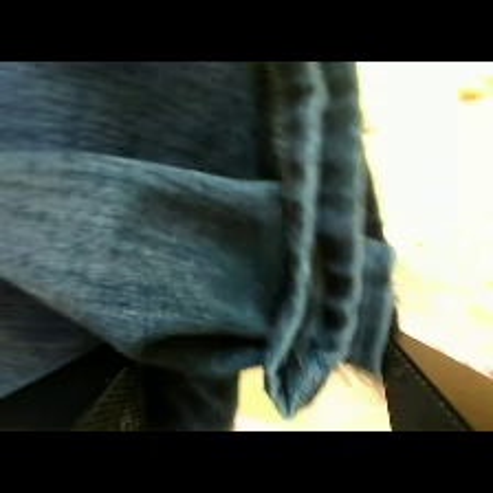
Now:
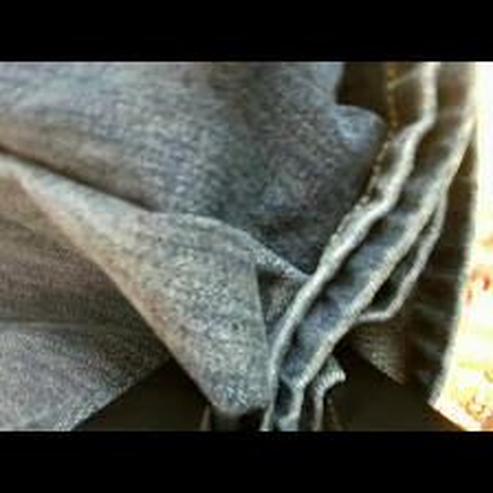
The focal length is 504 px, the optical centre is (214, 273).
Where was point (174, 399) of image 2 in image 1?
on the gripper
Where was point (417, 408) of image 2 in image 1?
on the gripper
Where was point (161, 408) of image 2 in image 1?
on the gripper
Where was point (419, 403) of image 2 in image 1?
on the gripper
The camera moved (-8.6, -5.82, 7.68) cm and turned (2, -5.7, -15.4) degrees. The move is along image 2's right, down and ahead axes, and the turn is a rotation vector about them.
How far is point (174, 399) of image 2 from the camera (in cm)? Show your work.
In image 1: it moves with the camera, so can't triangulate
Estimated depth ≈ 10.8 cm
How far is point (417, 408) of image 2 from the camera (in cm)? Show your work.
In image 1: it moves with the camera, so can't triangulate
Estimated depth ≈ 10.3 cm
